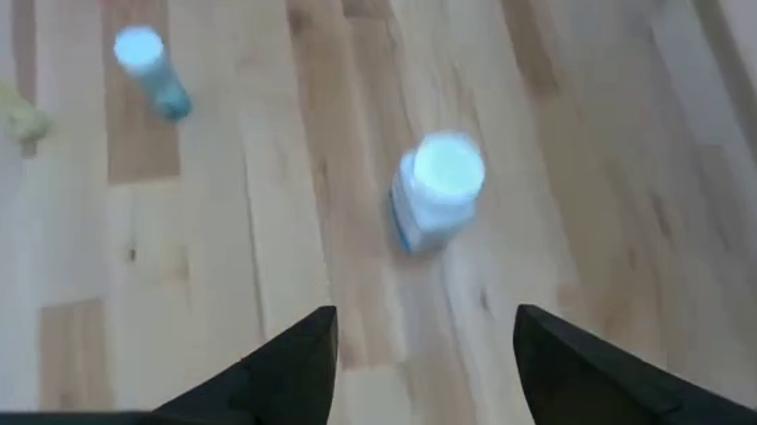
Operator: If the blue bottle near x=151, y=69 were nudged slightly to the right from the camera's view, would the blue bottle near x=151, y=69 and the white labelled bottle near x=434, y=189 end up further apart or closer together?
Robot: Closer together
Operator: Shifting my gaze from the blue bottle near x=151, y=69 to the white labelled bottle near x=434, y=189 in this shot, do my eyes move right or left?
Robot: Right
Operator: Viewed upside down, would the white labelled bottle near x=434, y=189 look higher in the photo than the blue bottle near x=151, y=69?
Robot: Yes
